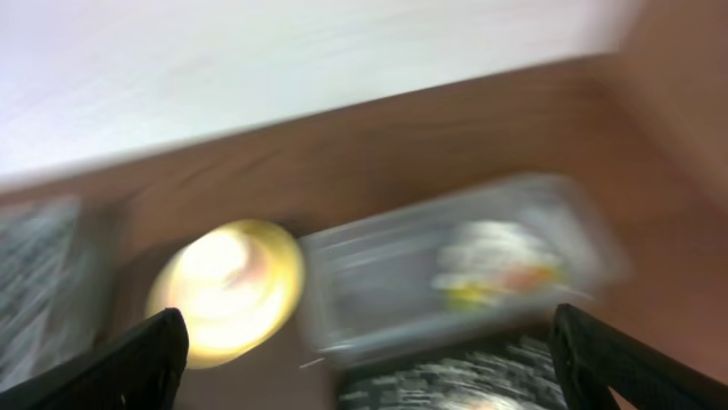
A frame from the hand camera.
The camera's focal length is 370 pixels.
Query: 30 centimetres: is pixel column 697, row 68 farther than that from the camera?
1) Yes
2) No
Result: 1
Query: how far away is pixel column 325, row 148 from the camera in this shot
1) 33.5 centimetres
2) 63.9 centimetres
Result: 2
Query: Estimate how far from the lens pixel column 572, row 223 is.
1) 28.1 centimetres
2) 51.3 centimetres
Result: 2
Query: How far away does pixel column 727, row 147 sit from the point where this was shot?
1) 48.8 centimetres
2) 22.4 centimetres
Result: 1
Query: Which has the larger depth value, pixel column 695, row 289 or pixel column 703, row 146?
1) pixel column 703, row 146
2) pixel column 695, row 289
Result: 1
